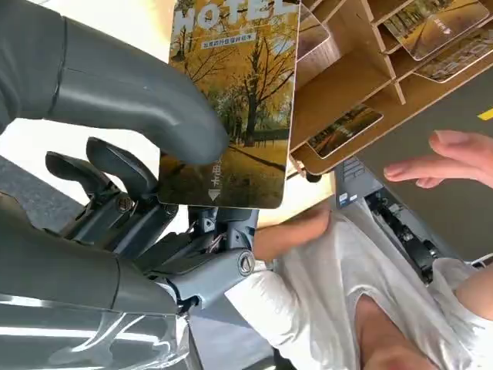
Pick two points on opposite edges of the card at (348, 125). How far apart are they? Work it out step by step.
True size ≈ 5.4 cm
Endpoints: (314, 150), (373, 109)
Size in pixels = sqrt((373 - 314)^2 + (150 - 109)^2) = 72 px
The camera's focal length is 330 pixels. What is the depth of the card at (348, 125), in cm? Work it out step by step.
Distance = focal length * true size / size in pixels = 330 * 5.4 / 72 = 24.8 cm
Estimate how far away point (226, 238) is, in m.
0.136
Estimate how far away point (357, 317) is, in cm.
60.1
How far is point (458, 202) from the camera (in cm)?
33.9
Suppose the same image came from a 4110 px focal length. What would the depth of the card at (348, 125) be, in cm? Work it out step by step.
Distance = focal length * true size / size in pixels = 4110 * 5.4 / 72 = 308.2 cm
